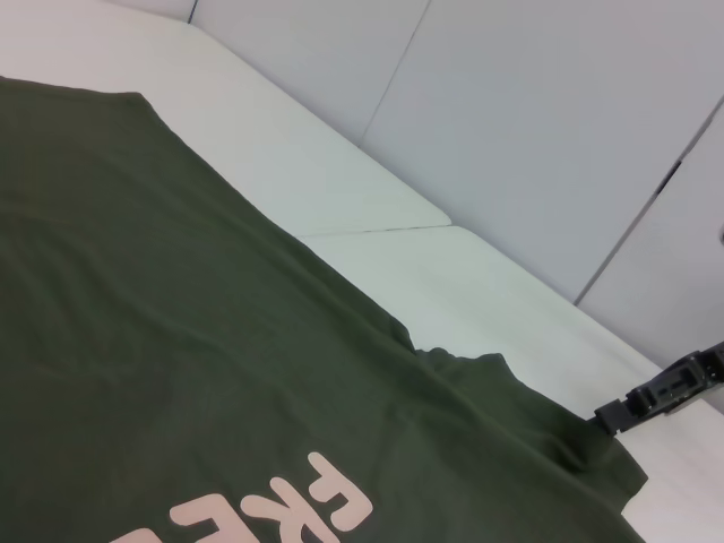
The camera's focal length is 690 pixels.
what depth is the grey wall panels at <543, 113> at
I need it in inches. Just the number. 32
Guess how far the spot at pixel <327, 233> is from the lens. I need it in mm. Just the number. 660
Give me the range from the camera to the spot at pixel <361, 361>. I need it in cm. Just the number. 49
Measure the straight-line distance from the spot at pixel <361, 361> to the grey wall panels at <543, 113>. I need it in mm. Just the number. 469
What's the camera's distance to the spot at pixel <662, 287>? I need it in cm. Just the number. 77
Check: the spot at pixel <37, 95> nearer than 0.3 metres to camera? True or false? False.
